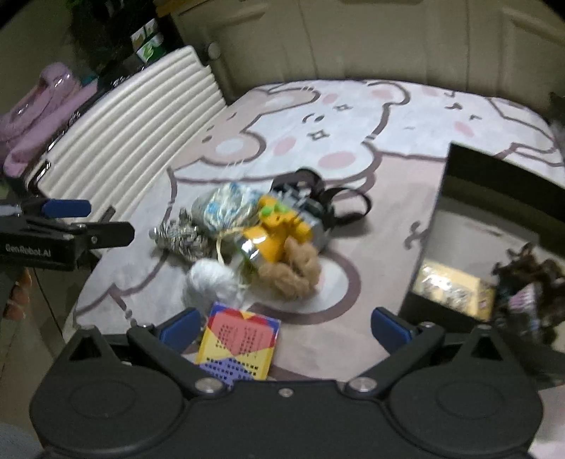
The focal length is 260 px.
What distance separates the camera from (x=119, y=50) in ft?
1.589

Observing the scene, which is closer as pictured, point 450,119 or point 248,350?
point 248,350

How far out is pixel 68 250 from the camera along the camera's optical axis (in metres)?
0.107

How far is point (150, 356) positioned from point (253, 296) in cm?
19.0

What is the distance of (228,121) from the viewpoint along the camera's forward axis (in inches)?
20.45

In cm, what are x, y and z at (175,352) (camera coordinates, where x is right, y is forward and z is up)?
(-3.3, 6.7, -3.2)

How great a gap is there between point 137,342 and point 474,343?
0.109 meters

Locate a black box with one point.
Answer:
[469, 197]

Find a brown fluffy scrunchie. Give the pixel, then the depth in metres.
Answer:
[296,268], 0.224 metres

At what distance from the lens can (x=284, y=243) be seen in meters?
0.240

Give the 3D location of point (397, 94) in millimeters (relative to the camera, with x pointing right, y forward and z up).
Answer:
(209, 414, 289)

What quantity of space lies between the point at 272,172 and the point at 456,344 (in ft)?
1.071

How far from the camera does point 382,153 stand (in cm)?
32.6

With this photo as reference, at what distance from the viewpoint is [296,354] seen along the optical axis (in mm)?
212

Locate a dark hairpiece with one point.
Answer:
(522,278)

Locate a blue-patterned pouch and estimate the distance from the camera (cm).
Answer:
[226, 208], 28.3 cm

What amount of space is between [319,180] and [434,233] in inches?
5.58

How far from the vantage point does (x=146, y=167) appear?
0.462 metres

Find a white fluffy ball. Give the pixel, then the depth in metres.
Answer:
(211, 282), 0.210 metres

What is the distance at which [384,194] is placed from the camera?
0.284m

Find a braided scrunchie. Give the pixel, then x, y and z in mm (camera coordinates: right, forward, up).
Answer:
[180,238], at (-125, 287, 7)

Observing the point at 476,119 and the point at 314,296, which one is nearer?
the point at 314,296

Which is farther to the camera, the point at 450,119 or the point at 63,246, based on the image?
the point at 450,119
